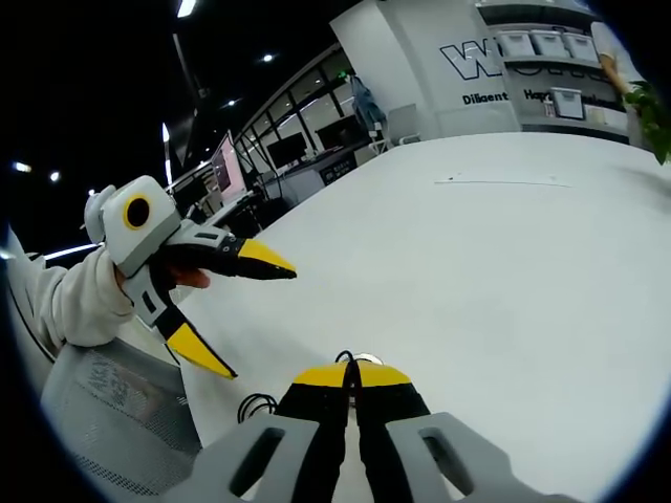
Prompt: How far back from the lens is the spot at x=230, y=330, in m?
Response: Depth: 0.282 m.

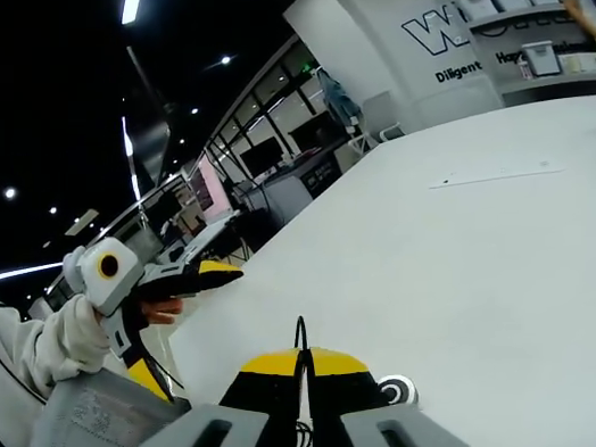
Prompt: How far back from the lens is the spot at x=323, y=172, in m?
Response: Depth: 2.347 m.

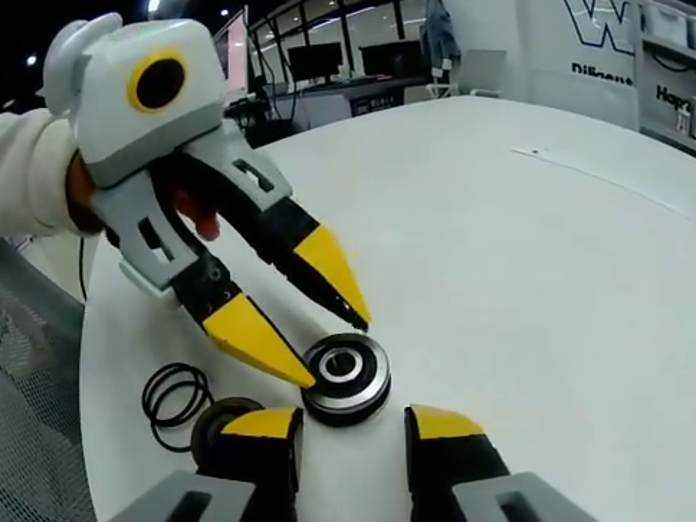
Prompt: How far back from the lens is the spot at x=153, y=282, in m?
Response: Depth: 0.103 m.

